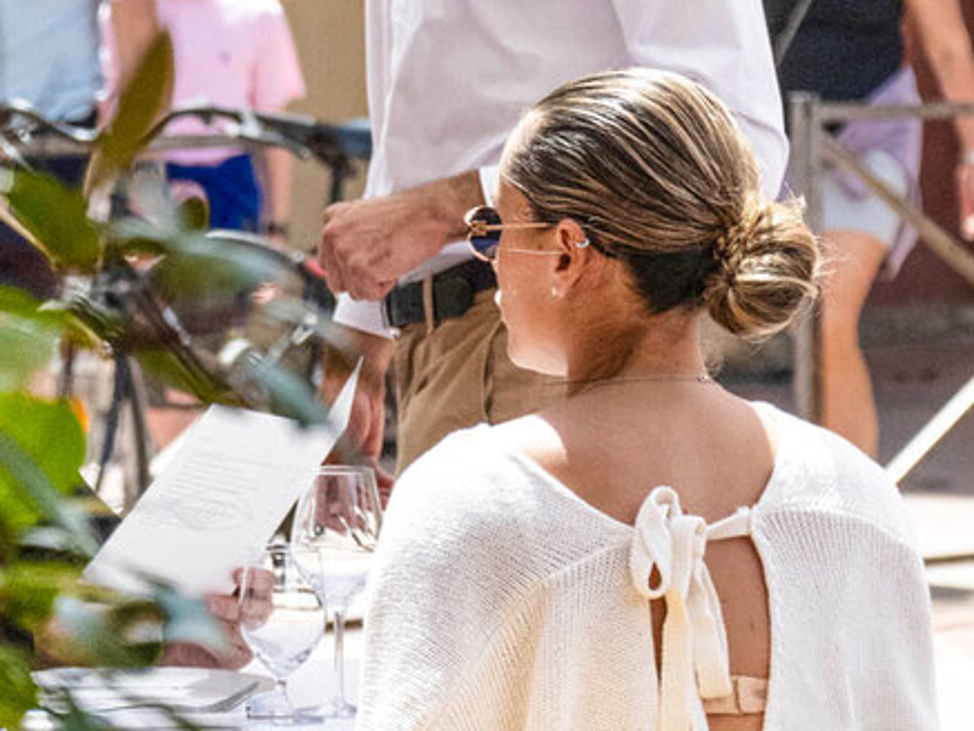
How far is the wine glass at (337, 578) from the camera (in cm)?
807.8
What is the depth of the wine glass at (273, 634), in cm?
783.6
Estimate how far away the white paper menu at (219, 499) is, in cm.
706.2
